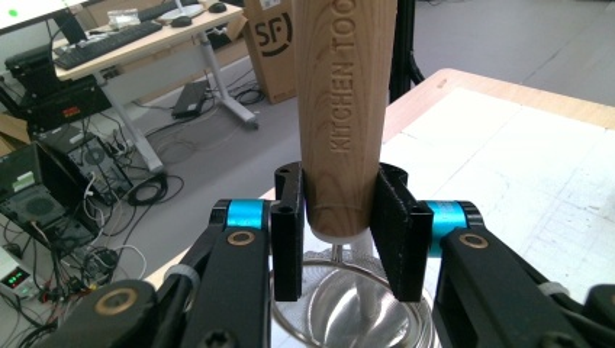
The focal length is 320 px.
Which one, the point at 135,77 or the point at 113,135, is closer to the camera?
the point at 135,77

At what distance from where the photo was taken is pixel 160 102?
2.248m

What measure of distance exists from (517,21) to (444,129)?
251.6 cm

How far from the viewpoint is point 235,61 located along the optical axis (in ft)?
8.486

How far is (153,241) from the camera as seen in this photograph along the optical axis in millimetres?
1323

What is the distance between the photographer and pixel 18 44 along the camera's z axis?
194.7 centimetres

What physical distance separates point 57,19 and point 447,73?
1.518 m

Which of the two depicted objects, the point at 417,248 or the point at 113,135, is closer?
the point at 417,248

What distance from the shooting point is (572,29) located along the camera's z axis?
2137 mm

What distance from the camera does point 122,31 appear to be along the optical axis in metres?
1.392

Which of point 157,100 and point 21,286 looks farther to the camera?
point 157,100

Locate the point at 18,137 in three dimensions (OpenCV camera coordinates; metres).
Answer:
(-1.638, -0.210, 1.766)

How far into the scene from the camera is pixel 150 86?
5.688 ft

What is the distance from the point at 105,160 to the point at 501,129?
1.540 meters

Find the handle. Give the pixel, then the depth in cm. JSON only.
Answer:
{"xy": [344, 109], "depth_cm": 8.4}

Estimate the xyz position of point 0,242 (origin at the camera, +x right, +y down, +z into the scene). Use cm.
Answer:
(-120.0, 26.9, 122.4)

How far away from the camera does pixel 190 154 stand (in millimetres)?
1732

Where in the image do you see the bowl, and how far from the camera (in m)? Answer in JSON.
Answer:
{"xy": [348, 311], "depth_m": 0.350}

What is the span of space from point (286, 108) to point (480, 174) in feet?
5.110
